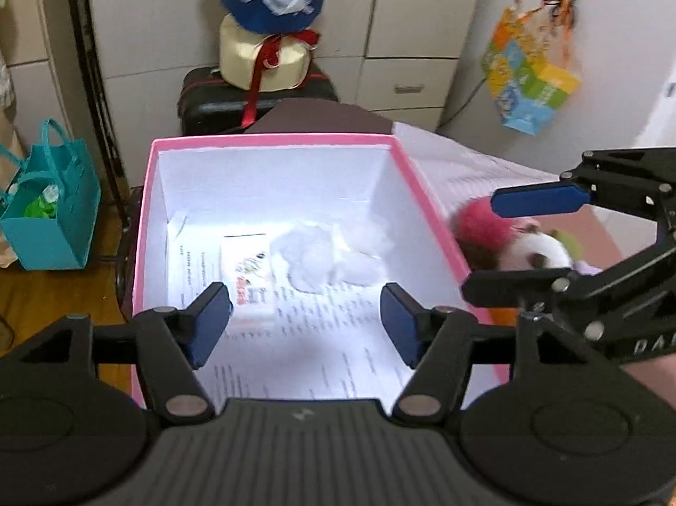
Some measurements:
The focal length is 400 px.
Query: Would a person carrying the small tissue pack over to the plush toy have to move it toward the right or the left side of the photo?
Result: Right
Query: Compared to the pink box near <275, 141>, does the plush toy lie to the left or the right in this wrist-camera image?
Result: Right
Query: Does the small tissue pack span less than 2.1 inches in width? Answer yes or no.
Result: Yes
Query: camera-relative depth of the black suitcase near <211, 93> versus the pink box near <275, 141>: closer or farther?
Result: Farther
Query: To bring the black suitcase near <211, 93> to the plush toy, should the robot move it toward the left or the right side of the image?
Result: Right
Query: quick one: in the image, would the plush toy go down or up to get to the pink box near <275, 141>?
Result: Up
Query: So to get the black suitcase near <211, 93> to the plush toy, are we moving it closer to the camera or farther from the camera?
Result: Closer
